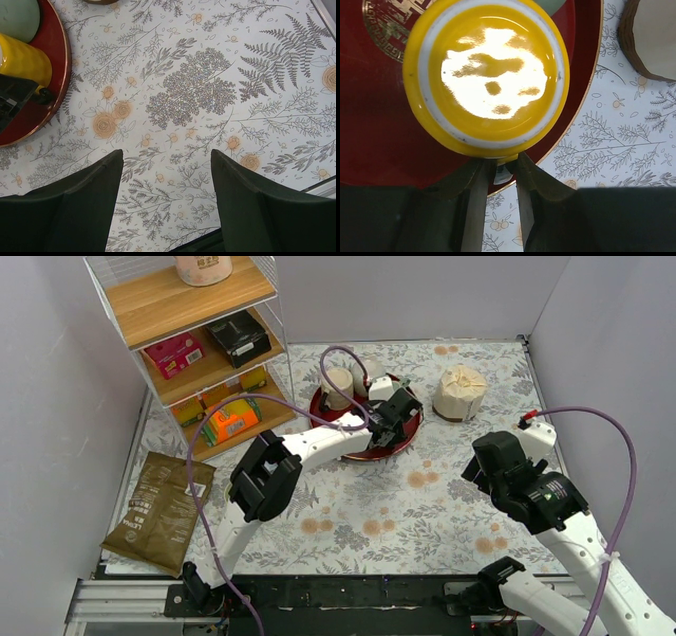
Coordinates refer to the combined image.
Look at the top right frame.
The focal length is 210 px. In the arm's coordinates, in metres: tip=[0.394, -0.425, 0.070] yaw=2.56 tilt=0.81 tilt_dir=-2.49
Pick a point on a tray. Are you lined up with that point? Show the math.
Tray: at (377, 147)
Where the gripper would land if lowered vertically: (502, 152)
Error right in the picture ≈ -0.091 m
Error up in the picture ≈ 0.001 m
Picture right, in the arm's axes = (cos(yaw), sin(yaw)) = (cos(2.56), sin(2.56)) = (-0.836, 0.549)
Picture up, in the arm's axes = (-sin(yaw), cos(yaw)) = (-0.549, -0.836)
Move = error right × picture right + error up × picture up = -0.091 × (-0.836, 0.549) + 0.001 × (-0.549, -0.836) = (0.076, -0.051) m
Goal = tip + move = (0.394, -0.425) + (0.076, -0.051) = (0.470, -0.476) m
Distance to move = √(0.076² + (-0.051)²) = 0.092 m
Lined up (within 0.02 m)? 0.092 ≥ 0.02, so no
